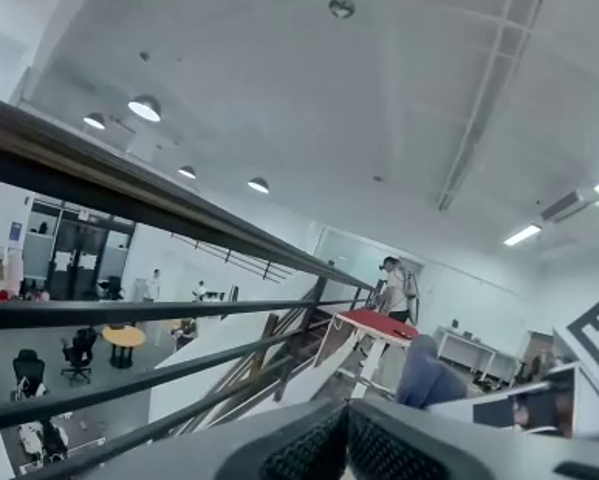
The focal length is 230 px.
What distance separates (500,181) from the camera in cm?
324.7

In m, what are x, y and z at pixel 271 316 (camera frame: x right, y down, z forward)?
(-0.548, 1.410, 4.234)

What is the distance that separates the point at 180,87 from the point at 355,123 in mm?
3687

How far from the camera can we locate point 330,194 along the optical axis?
6395mm

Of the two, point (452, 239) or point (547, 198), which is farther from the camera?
point (452, 239)

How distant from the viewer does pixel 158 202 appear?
1.328 feet

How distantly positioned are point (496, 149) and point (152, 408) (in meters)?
5.867

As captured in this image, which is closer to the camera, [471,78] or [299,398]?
[299,398]

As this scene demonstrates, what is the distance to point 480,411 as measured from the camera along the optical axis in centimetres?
10.8

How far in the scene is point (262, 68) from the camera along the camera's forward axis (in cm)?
353.9

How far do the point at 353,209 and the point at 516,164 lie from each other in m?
3.912

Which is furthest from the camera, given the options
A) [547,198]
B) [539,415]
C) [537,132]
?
[547,198]

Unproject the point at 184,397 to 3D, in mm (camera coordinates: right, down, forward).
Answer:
(-1630, 2010, 2631)

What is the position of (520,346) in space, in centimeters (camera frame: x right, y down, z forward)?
(503.1, 229.3, 351.3)

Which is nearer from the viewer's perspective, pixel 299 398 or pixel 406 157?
pixel 299 398

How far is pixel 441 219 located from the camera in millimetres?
5187

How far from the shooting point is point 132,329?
5187mm

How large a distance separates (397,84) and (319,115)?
1.622 metres

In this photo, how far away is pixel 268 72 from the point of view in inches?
140.28

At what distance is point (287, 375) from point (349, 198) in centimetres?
544.0

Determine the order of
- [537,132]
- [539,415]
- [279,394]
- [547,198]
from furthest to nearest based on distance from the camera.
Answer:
[547,198]
[537,132]
[279,394]
[539,415]

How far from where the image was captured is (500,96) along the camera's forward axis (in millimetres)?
1917

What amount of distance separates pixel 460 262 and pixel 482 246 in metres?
0.703
